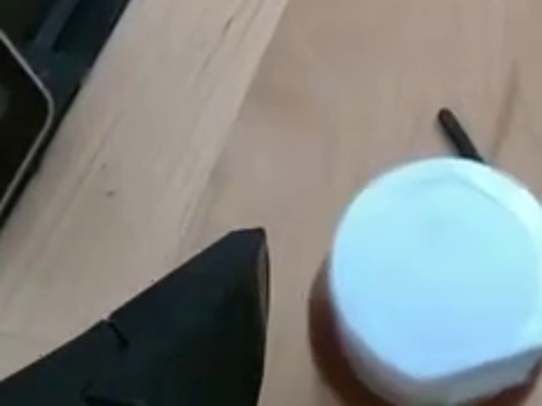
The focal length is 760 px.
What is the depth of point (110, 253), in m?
0.183
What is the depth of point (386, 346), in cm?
7.7
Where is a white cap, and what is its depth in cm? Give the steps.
Location: (447, 276)
Opposite edges: (401, 166), (492, 393)
Size in the image = √((492 − 401)² + (393 − 166)²) = 245 px
True size ≈ 2.7 cm
Depth = focal length × true size / size in the image = 760 × 2.7 / 245 = 8.4 cm
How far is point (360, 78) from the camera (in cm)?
20.9
